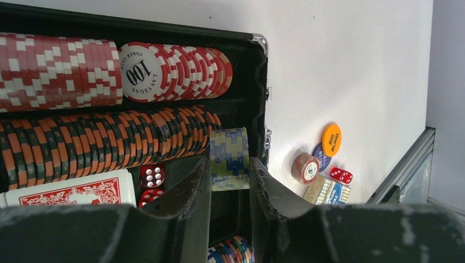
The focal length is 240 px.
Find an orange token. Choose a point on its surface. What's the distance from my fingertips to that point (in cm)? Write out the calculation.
Where the fingertips would meet: at (231, 160), depth ≈ 14.9 cm
Orange token: at (332, 139), depth ≈ 34.7 cm
Forward = object depth - fingertip depth = 34.7 - 14.9 = 19.8 cm
Right of the fingertips ≈ 14.7 cm
Down from the fingertips ≈ -0.7 cm
Distance = √(forward² + right² + down²) = √(19.8² + 14.7² + (-0.7)²) = 24.7 cm
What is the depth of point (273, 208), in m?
0.068
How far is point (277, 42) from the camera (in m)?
0.252
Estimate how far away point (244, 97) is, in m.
0.210
